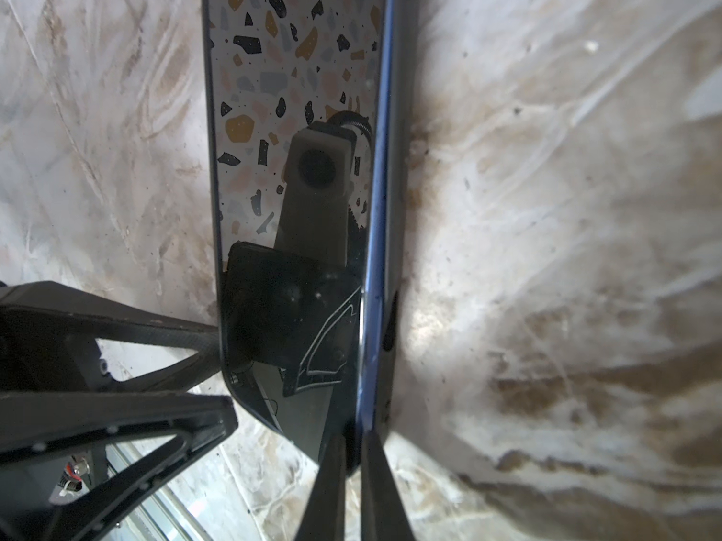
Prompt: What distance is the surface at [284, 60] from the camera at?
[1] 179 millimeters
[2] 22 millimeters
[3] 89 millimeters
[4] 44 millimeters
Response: 3

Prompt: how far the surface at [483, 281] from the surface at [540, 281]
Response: 13 millimeters

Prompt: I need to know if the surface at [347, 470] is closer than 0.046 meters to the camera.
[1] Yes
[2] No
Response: 2

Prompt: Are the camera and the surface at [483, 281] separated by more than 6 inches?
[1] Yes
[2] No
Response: 2

